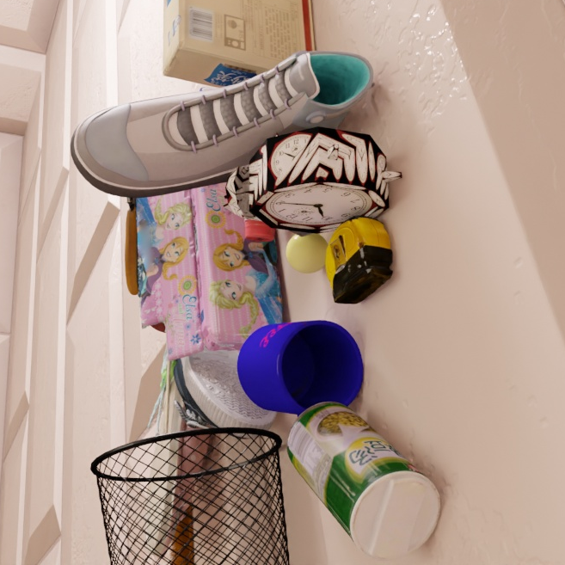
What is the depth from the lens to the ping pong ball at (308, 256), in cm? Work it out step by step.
Opposite edges: (285, 253), (326, 253)
Real size across the line of sight ≈ 3.8 cm
Size in pixels = 326 - 285 = 41 px
Focal length ≈ 790 px
Depth = focal length · real size / size in pixels = 790 · 3.8 / 41 = 73.2 cm
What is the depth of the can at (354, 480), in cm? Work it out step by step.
Opposite edges: (298, 417), (424, 543)
Real size across the line of sight ≈ 13.2 cm
Size in pixels = √((424 - 298)² + (543 - 417)²) = 178 px
Depth = focal length · real size / size in pixels = 790 · 13.2 / 178 = 58.6 cm
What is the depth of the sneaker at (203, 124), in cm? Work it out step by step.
Opposite edges: (76, 168), (372, 82)
Real size across the line of sight ≈ 26.9 cm
Size in pixels = √((372 - 76)² + (168 - 82)²) = 308 px
Depth = focal length · real size / size in pixels = 790 · 26.9 / 308 = 69.0 cm
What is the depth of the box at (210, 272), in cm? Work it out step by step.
Opposite edges: (210, 185), (210, 349)
Real size across the line of sight ≈ 17.7 cm
Size in pixels = 349 - 185 = 164 px
Depth = focal length · real size / size in pixels = 790 · 17.7 / 164 = 85.3 cm
